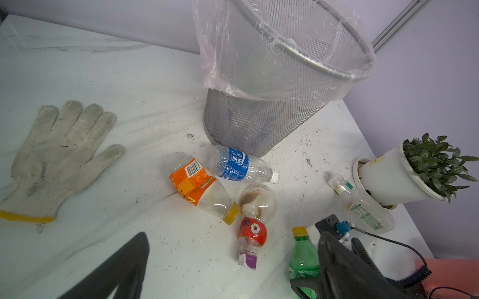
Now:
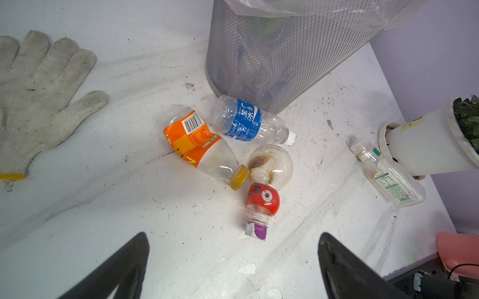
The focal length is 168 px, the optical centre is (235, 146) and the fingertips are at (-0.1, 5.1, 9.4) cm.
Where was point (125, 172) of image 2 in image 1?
[136, 212]
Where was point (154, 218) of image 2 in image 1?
[159, 253]
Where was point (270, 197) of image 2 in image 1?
[258, 230]
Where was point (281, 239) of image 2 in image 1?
[270, 270]
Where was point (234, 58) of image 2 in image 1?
[226, 119]
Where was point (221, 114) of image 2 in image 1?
[216, 160]
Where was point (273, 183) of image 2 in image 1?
[261, 217]
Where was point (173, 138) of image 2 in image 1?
[177, 182]
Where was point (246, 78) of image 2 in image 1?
[235, 132]
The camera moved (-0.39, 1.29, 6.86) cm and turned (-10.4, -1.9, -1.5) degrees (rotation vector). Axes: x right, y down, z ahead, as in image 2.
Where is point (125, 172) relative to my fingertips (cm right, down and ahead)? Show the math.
Same point in image 1: (136, 212)
Lens distortion: small
Corrected for the turn = (136, 212) rotated by (10.4, 1.9, 1.5) degrees = (147, 176)
Parallax in x = 147 − 125 = 22 px
Pixels from centre = 147 − 235 = -88 px
Depth = (focal length × move right − pixels from centre × move ahead) / parallax = (168 × (-0.39) − (-88) × 6.86) / 22 = (-65.52 − (-603.68)) / 22 = 538.16 / 22 = 24.5 cm
Right of the camera ≈ -15.9 cm
Down from the camera ≈ 3.6 cm
From the fingertips = (right, down, depth) − fingertips = (-15.9, 3.6, 24.5) − (-0.1, 5.1, 9.4) = (-15.8, -1.5, 15.1) cm
Between the fingers? no
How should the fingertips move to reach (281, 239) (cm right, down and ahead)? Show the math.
Same point in image 1: (270, 270)
Lens distortion: small, but non-square pixels can throw off triangulation
Depth by eye ≈ 29.8 cm
Right of the camera ≈ 8.1 cm
Down from the camera ≈ 15.4 cm
From the fingertips = (right, down, depth) − fingertips = (8.1, 15.4, 29.8) − (-0.1, 5.1, 9.4) = (8.2, 10.3, 20.4) cm
Between the fingers? no
